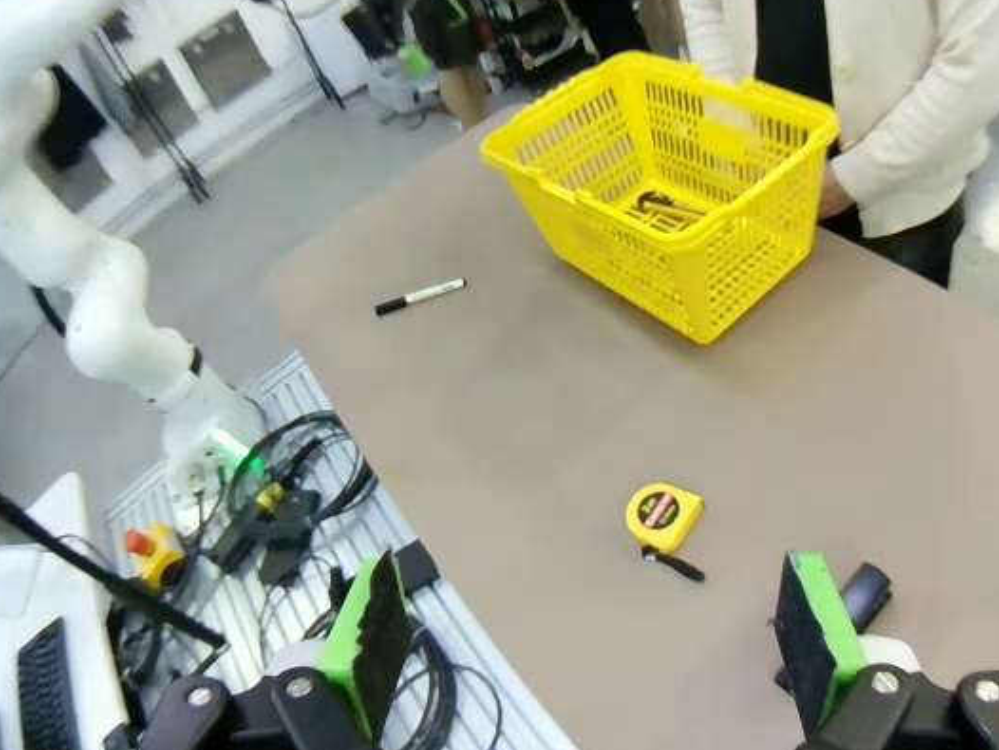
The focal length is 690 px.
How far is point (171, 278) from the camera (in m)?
3.193
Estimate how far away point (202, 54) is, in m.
3.529
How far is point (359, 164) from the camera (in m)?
3.333
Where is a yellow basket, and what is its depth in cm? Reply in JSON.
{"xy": [669, 181], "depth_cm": 92.9}
